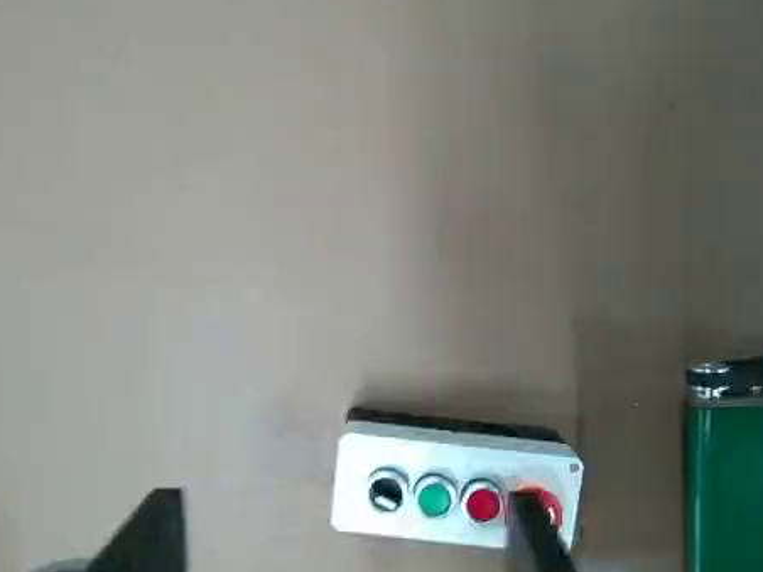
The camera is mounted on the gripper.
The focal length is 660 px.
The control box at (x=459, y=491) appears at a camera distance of 45.3 centimeters.
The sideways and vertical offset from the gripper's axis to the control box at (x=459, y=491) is 5.6 centimeters right and 12.1 centimeters down.
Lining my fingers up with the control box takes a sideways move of 5.6 centimeters right.
